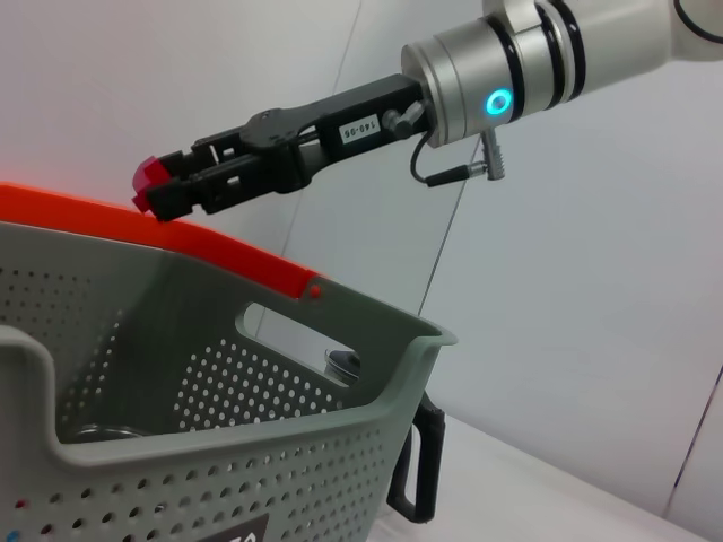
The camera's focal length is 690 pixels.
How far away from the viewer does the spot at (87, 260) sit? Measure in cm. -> 47 cm.
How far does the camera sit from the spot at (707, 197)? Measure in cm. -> It's about 82 cm away.
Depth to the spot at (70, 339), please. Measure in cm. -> Its depth is about 47 cm.
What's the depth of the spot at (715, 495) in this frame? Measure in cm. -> Its depth is about 83 cm.
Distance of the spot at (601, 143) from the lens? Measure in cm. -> 87 cm or so.
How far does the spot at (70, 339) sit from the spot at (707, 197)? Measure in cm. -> My estimate is 72 cm.
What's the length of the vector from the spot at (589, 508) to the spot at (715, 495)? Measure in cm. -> roughly 17 cm
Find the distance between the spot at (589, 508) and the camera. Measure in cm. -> The camera is 79 cm from the spot at (589, 508).
